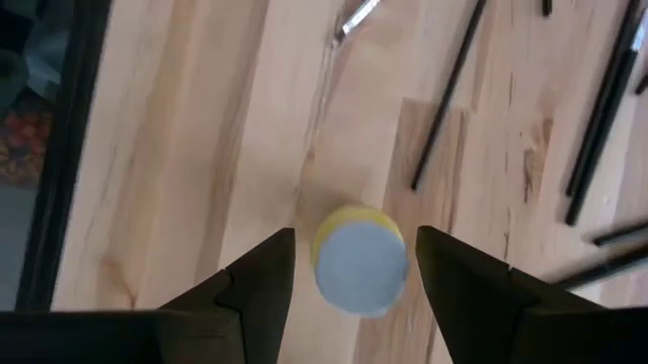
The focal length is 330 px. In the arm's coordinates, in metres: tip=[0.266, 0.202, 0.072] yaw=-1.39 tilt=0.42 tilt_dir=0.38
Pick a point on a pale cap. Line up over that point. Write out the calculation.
Pale cap: pixel (360, 259)
Where the gripper would land: (361, 237)
Offset right in the image ≈ -0.001 m
Offset up in the image ≈ -0.004 m
Image right, in the arm's axes = (cos(yaw), sin(yaw)) = (cos(-1.39), sin(-1.39)) = (0.180, -0.984)
Image up, in the arm's axes = (-sin(yaw), cos(yaw)) = (0.984, 0.180)
Move = offset right × image right + offset up × image up = -0.001 × (0.180, -0.984) + (-0.004) × (0.984, 0.180) = (-0.004, 0.000) m
Target = tip + move = (0.266, 0.202) + (-0.004, 0.000) = (0.262, 0.202) m
Length of the move = √((-0.004)² + 0.000²) = 0.004 m
Lined up before moving (within 0.02 m)? 0.004 < 0.02, so yes
